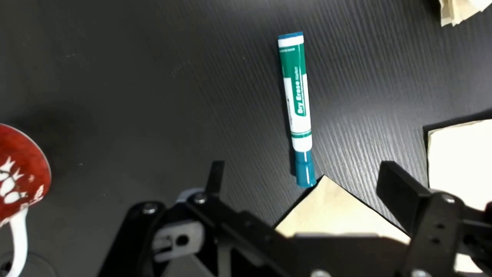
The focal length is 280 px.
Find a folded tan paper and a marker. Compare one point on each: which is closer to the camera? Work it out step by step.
Folded tan paper: pixel (334, 216), depth ≈ 28.4 cm
Marker: pixel (300, 115), depth ≈ 23.4 cm
Compare the depths: 23.4 < 28.4
Closer: marker
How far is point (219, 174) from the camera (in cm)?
13.8
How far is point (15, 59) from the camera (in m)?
0.236
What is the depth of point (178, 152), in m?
0.262
